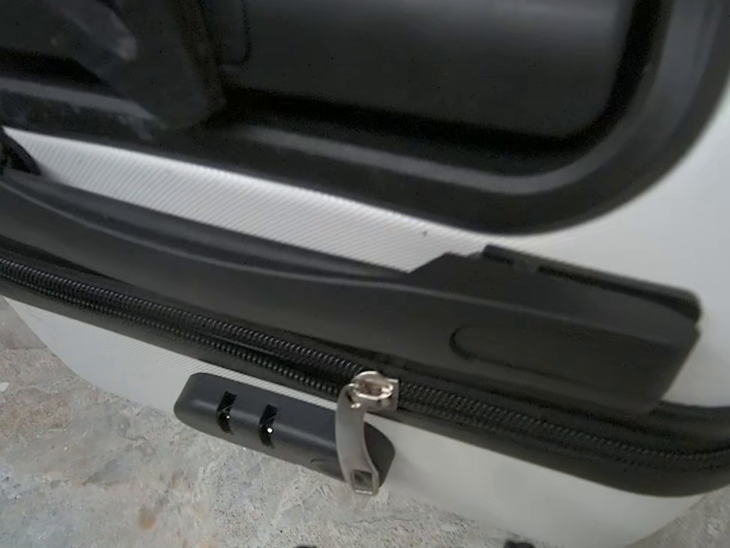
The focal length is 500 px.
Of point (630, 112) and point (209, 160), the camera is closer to point (630, 112).
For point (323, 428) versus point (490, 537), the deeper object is point (490, 537).
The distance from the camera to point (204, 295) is 124 mm.
